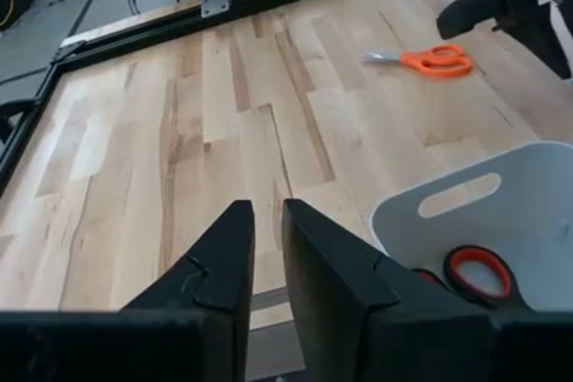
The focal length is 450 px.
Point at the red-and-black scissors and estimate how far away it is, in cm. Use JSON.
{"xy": [463, 255], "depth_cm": 30.6}
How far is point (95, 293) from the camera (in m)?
0.41
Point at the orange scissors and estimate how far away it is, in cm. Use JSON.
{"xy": [441, 62], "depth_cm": 50.5}
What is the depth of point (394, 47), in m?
0.57
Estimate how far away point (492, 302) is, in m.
0.28
